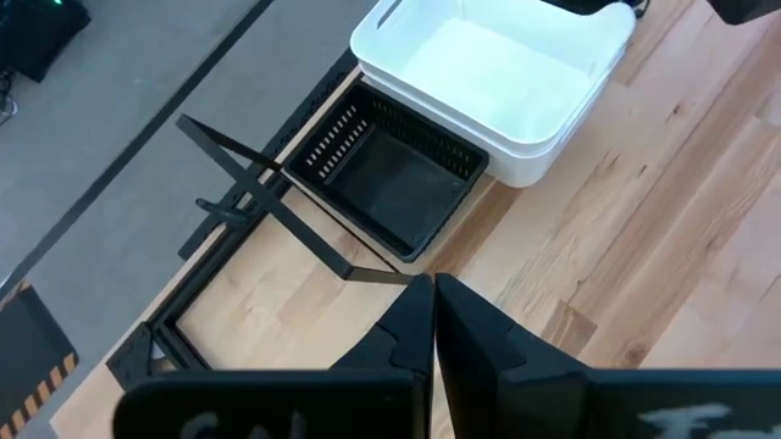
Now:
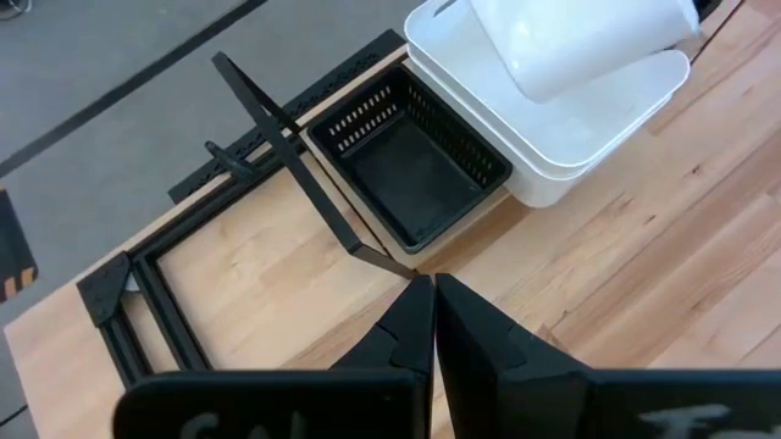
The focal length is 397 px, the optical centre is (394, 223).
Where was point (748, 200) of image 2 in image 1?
[737, 127]
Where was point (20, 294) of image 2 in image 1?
[65, 381]
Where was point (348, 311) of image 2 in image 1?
[367, 330]
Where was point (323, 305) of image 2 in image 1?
[342, 330]
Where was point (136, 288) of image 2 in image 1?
[161, 355]
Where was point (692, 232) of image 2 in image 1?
[688, 172]
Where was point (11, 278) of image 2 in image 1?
[55, 368]
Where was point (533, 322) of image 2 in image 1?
[550, 300]
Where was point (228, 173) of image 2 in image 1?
[224, 224]
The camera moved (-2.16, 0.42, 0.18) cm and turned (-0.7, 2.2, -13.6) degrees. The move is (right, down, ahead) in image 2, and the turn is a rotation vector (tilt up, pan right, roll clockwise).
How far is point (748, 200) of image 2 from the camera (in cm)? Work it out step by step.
Match in image 1: (737, 127)
Lens distortion: small
With the camera's turn undone = (737, 127) rotated by (0.7, -2.2, 13.6) degrees = (725, 204)
Shift in x = 725 - 748 = -23 px
Pixels from centre = 725 - 394 = 331 px
Depth = (focal length · move right - pixels from centre · move ahead) / shift = (397 · (-2.16) - 331 · 0.18) / (-23) = (-857.52 - 59.58) / (-23) = -917.1 / (-23) = 39.9 cm
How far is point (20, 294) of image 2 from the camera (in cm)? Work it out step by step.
Match in image 1: (65, 381)
Lens distortion: small
With the camera's turn undone = (65, 381) rotated by (0.7, -2.2, 13.6) degrees = (11, 295)
Shift in x = 11 - 20 = -9 px, too small to triangulate
Depth by eye ≈ 143.2 cm
